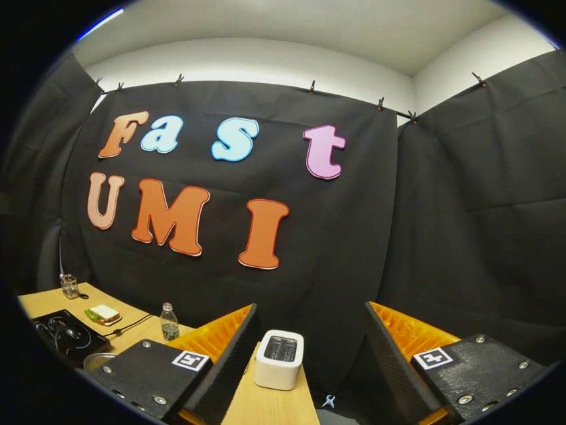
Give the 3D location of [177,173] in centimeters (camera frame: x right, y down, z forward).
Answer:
(-42.5, -18.4, 80.9)

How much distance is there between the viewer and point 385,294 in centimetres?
71.1

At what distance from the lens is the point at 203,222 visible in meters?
0.790

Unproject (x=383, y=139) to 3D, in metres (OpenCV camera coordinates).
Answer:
(0.406, -0.355, 0.803)

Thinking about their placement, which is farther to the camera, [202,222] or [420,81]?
[420,81]

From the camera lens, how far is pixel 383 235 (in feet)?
2.532

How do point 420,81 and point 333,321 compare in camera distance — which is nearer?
point 333,321

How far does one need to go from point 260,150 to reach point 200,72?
1.345m

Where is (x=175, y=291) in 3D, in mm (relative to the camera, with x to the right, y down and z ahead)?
(-453, 353, 775)

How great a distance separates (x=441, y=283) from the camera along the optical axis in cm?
50.1

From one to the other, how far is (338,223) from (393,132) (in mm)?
512

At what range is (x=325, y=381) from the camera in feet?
2.330

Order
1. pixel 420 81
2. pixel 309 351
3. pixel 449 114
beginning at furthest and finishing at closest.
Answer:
pixel 420 81
pixel 309 351
pixel 449 114

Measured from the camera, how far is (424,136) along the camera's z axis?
74.1cm

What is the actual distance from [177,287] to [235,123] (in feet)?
2.555

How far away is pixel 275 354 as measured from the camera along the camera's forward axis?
0.432 metres

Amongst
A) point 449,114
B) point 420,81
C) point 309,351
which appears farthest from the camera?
point 420,81

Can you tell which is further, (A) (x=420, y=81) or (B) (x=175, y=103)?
(A) (x=420, y=81)

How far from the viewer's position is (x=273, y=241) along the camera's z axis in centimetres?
78.7

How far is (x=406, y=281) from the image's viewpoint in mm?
641

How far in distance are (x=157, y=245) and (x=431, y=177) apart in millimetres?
1101

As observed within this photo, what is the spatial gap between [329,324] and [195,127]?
1.063 metres

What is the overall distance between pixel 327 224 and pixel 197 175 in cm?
54.0
